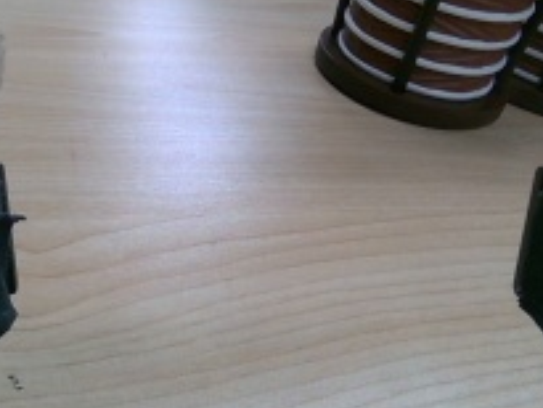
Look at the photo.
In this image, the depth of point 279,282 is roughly 189 mm.
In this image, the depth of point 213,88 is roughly 280 mm.
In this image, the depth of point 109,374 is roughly 147 mm.
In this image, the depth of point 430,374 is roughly 175 mm.
